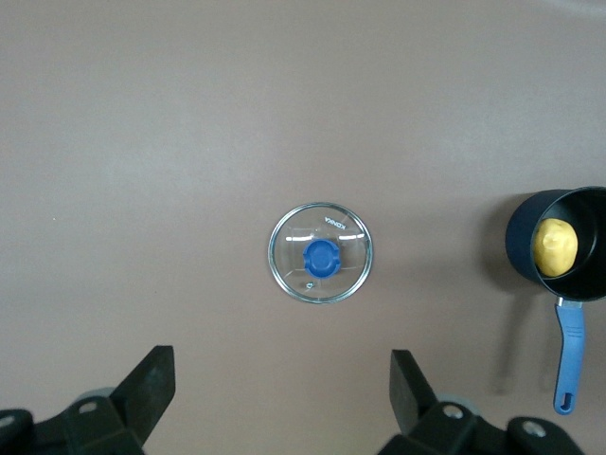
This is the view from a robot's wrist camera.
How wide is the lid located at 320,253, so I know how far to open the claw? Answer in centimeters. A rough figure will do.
It measures about 17 centimetres.
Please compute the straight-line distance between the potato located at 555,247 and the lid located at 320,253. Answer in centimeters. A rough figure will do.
About 35 centimetres apart.
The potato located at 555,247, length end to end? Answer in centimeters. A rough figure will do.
Approximately 9 centimetres.
